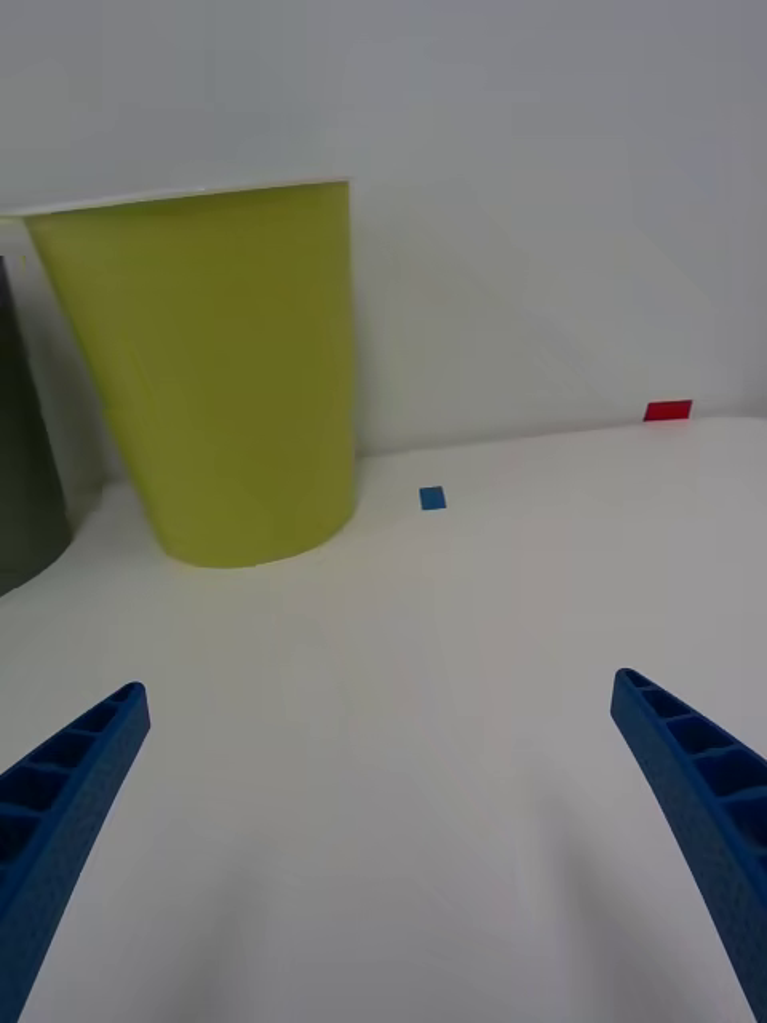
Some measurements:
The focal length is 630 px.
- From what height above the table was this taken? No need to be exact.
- 0.23 m.
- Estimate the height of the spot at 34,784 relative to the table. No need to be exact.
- 0.13 m.
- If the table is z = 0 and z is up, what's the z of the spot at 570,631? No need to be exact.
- 0.00 m.
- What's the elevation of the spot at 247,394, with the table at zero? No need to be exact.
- 0.12 m.
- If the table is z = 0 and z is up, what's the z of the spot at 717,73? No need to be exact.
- 0.28 m.
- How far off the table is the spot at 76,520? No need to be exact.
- 0.00 m.
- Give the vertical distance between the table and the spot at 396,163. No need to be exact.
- 0.24 m.
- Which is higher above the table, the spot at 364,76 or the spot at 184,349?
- The spot at 364,76.
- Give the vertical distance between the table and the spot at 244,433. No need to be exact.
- 0.10 m.
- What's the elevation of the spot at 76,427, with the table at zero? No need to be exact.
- 0.06 m.
